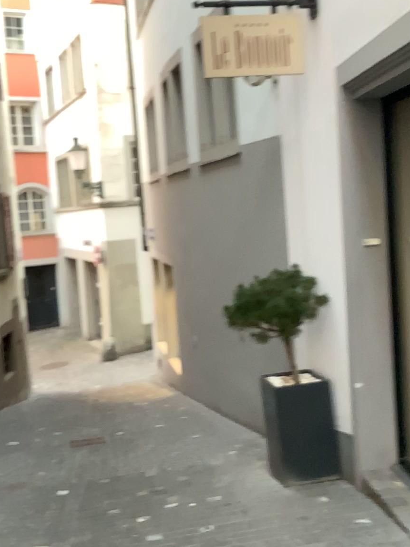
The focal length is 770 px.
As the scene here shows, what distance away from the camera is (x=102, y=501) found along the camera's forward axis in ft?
16.4

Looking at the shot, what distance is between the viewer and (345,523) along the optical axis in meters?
4.14

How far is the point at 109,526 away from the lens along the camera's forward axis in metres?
4.49

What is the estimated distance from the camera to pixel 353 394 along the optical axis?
4.86 meters

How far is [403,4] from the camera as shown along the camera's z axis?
377 cm

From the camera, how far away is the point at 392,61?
413cm

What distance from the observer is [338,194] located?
4770 mm

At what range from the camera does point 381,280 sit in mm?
4804
